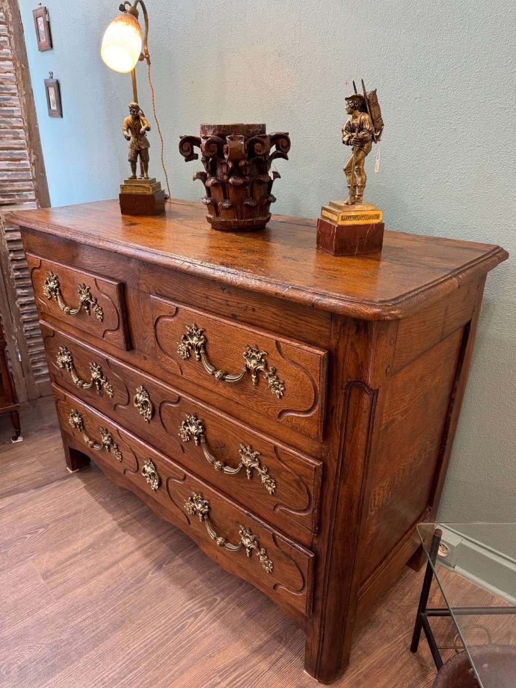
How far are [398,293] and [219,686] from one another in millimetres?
1021

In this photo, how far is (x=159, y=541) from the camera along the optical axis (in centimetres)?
153

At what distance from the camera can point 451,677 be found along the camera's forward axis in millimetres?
938

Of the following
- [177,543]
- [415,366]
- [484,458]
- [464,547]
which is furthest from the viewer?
[177,543]

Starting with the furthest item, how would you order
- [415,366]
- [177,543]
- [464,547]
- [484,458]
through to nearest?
[177,543] → [484,458] → [464,547] → [415,366]

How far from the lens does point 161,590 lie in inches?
53.7

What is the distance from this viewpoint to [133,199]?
1.34 meters

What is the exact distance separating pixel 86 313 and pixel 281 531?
2.49ft

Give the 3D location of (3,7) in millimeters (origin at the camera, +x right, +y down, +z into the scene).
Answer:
(-1001, -1326, 1871)

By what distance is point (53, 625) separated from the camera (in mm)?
1273

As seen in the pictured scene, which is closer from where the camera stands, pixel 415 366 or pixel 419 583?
pixel 415 366

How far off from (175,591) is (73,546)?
15.2 inches

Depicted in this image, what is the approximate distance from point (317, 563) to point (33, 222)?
1118 millimetres

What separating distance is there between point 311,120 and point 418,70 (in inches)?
12.2

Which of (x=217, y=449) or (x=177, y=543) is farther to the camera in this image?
(x=177, y=543)

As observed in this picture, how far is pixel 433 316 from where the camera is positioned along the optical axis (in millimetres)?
870

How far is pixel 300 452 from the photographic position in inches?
35.3

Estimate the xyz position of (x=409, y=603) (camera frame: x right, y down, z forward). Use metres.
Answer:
(0.42, 0.72, 1.32)

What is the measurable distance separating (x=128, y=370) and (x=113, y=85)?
1.29m

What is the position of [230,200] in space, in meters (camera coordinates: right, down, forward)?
(-0.06, -0.33, 1.10)

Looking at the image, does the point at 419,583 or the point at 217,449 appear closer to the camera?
the point at 217,449

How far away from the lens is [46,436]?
2.07 m

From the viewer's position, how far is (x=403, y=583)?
138cm
